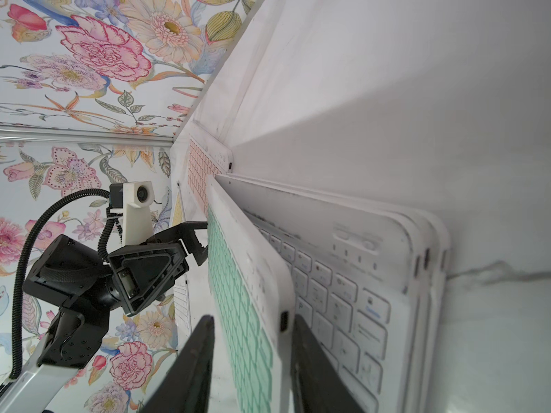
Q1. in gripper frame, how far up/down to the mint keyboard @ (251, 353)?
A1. 28 millimetres down

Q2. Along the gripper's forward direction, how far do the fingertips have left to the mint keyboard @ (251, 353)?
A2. 8 millimetres

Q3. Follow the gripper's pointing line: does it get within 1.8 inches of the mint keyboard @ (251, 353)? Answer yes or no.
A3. yes

